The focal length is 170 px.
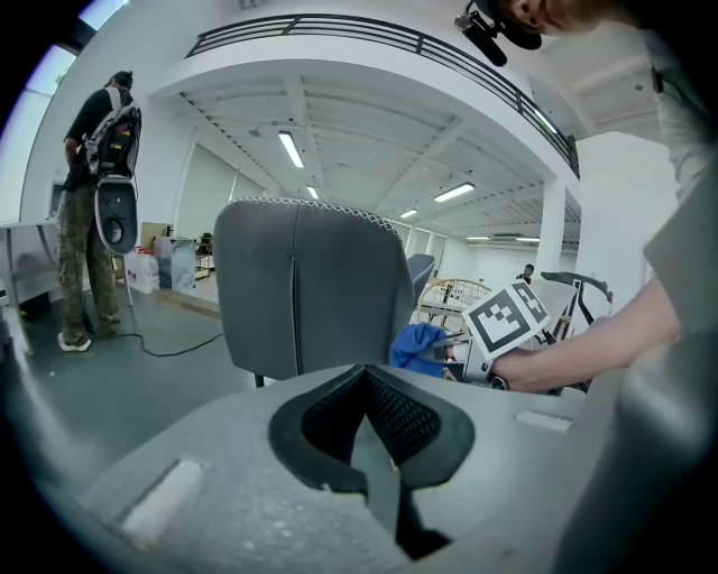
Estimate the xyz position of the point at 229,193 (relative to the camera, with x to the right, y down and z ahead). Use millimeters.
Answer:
(-3294, -2278, 3323)

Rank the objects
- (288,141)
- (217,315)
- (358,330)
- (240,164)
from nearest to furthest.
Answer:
(358,330) → (217,315) → (288,141) → (240,164)

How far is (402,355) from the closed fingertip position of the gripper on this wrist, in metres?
0.185

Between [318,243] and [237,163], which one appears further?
[237,163]

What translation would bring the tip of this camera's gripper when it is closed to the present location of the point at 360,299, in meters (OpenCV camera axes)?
(-0.009, -0.030, 0.144)

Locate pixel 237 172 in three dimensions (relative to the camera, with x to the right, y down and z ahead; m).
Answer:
(-3.108, -2.823, 3.243)

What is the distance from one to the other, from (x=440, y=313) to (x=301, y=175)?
497.8 cm

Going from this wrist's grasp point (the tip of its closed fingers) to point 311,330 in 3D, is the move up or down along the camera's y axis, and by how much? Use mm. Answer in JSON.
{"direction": "down", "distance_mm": 27}

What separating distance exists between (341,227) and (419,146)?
2941 millimetres

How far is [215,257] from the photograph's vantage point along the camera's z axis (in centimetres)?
23.3

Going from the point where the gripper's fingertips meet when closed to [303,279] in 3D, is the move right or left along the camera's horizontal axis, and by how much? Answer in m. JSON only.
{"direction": "left", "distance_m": 0.093}

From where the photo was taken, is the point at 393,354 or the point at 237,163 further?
the point at 237,163

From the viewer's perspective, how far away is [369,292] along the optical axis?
0.248 meters

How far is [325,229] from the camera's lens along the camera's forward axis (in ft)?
0.699

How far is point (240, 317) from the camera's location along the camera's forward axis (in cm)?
28.0

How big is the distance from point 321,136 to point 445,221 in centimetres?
442.8

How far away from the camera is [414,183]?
3.468 meters

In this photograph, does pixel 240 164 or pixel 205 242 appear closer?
pixel 205 242

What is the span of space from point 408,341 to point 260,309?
0.251m

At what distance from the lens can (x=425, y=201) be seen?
4.385 m

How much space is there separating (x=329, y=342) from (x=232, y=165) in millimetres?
4821

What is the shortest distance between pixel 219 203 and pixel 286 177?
2.195 m

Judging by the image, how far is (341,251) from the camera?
0.225 m

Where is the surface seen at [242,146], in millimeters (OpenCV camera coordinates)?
(-2590, -3032, 2652)

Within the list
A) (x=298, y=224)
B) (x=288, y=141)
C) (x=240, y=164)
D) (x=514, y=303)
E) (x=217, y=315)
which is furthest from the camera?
(x=240, y=164)

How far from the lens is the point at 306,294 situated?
0.253m

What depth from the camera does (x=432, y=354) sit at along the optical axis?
238 mm
